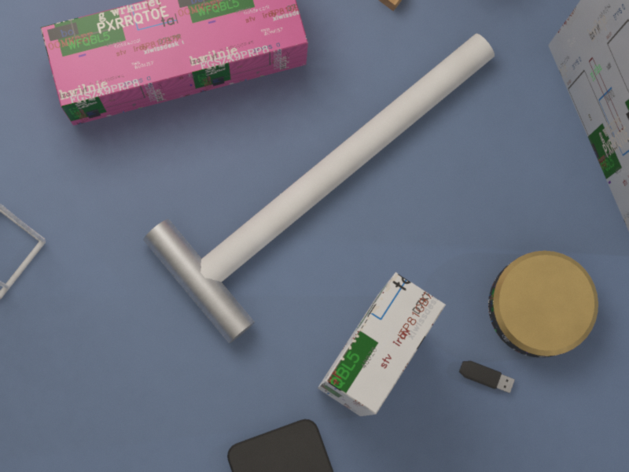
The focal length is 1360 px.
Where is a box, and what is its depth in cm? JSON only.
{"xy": [168, 51], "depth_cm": 108.1}
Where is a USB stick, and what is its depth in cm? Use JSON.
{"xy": [486, 376], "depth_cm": 111.3}
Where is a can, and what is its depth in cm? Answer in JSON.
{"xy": [543, 304], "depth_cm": 109.5}
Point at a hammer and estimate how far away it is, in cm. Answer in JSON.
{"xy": [303, 193], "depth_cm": 111.1}
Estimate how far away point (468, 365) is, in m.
1.114
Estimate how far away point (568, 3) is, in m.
1.166
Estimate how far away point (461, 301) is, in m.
1.128
